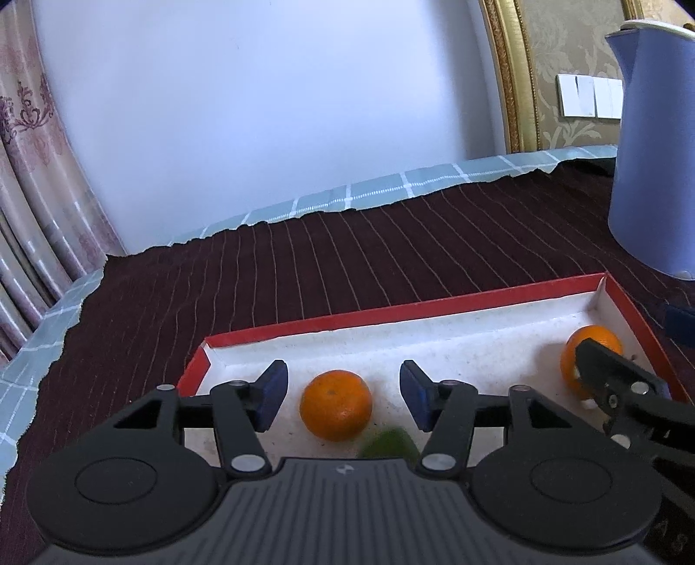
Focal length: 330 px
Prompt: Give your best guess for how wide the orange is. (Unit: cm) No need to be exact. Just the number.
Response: 4

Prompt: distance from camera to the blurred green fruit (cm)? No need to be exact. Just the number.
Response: 17

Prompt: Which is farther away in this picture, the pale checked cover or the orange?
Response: pale checked cover

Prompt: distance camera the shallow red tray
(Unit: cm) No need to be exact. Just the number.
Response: 22

